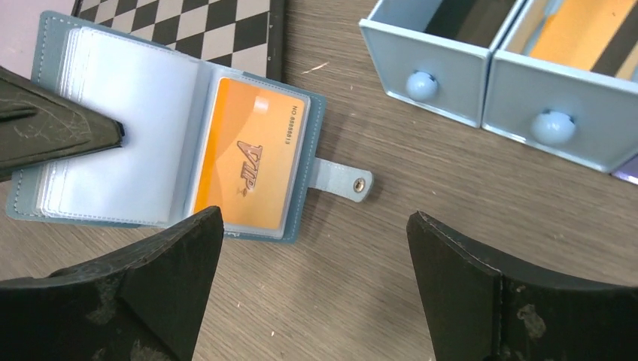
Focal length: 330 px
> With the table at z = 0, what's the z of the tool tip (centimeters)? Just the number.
8.4
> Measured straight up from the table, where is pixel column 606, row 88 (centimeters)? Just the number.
7.5
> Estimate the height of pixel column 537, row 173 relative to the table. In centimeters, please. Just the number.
0.0
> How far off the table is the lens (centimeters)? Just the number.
22.1
